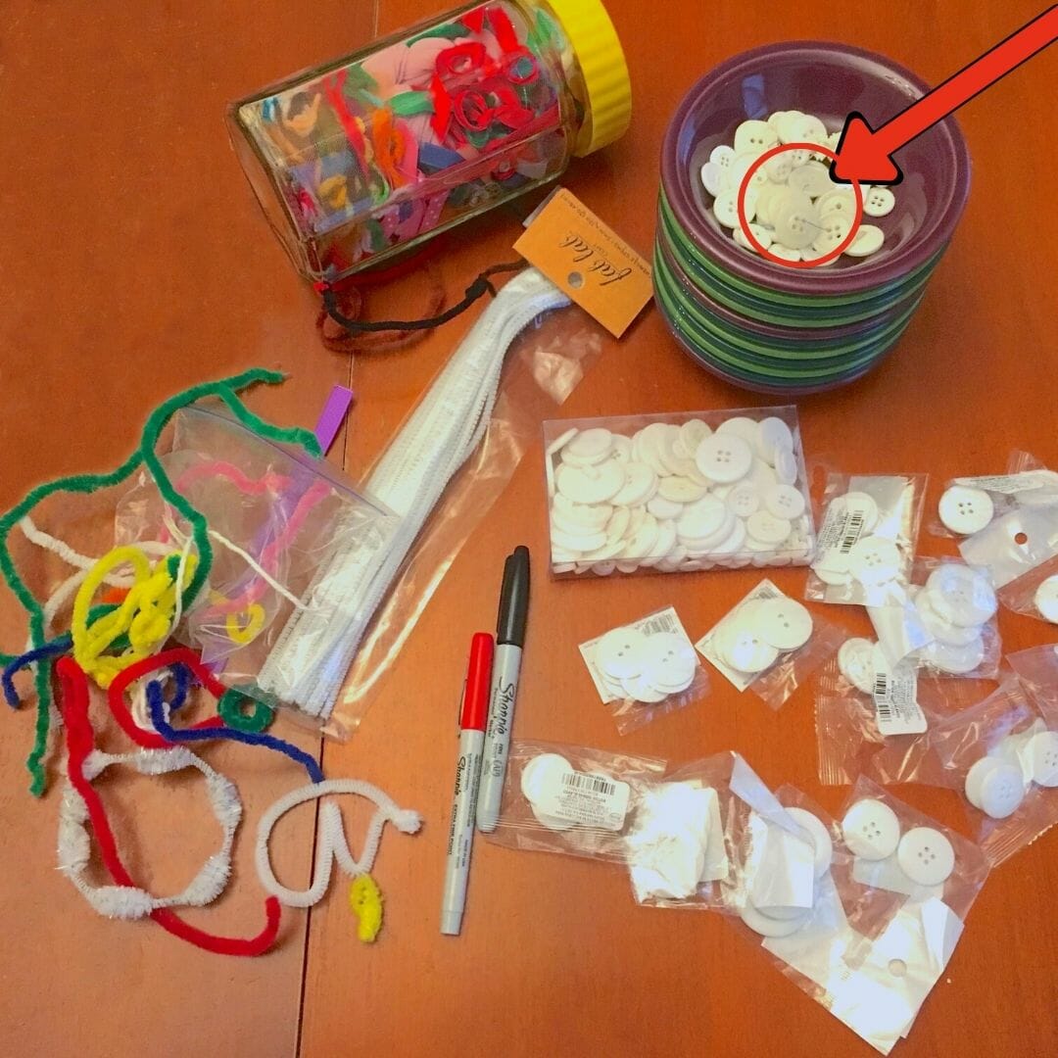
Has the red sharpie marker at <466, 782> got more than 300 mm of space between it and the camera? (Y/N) Y
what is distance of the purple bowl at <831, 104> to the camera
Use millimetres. 689 mm
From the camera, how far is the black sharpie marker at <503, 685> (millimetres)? 681 mm
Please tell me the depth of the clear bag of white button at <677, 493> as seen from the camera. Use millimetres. 704 mm
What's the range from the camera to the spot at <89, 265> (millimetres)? 749 mm
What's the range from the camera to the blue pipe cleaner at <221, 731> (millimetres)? 668 mm
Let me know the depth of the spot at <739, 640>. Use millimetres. 688 mm
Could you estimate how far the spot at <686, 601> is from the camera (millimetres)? 701 mm
